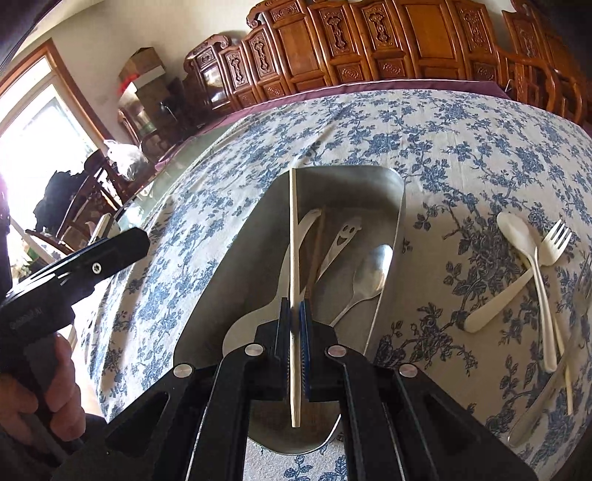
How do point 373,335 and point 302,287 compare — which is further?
point 302,287

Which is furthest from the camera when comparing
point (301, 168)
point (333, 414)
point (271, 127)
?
point (271, 127)

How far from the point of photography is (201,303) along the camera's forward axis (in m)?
0.156

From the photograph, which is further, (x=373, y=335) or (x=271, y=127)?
(x=271, y=127)

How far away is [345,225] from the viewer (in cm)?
21.0

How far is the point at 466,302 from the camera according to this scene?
130mm

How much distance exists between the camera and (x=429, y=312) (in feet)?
0.461

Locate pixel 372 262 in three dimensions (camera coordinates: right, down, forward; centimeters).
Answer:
(5.9, 1.0, 16.8)

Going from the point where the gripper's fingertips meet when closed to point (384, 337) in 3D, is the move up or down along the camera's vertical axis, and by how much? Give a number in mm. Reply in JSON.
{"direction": "down", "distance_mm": 25}

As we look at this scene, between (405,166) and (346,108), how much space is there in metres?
0.253

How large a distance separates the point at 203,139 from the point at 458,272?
2.707 feet

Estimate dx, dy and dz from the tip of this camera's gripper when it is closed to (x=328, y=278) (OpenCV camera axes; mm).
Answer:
(27, -12, 60)

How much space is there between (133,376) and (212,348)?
0.162 metres

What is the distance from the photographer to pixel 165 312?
0.243 m

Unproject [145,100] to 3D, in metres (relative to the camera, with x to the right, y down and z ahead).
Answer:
(-1.166, -1.165, 1.200)

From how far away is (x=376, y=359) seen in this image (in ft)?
0.450

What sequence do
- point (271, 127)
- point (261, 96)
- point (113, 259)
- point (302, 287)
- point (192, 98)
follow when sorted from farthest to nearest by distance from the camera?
point (192, 98)
point (261, 96)
point (271, 127)
point (302, 287)
point (113, 259)

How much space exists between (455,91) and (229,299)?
1.961ft

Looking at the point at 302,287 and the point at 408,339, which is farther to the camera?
the point at 302,287

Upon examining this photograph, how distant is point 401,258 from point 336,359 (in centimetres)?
12.7

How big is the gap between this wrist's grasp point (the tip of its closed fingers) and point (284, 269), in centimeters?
6.7

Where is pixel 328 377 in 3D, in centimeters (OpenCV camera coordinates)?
(1.2, 4.4, 7.0)

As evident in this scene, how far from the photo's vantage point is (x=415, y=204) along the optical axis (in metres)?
0.201

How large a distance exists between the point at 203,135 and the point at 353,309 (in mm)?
842

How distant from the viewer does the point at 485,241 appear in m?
0.147

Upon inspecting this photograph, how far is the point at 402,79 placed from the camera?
0.741m

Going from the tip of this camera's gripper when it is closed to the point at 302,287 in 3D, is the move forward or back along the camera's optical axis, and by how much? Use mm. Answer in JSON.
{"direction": "forward", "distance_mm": 49}
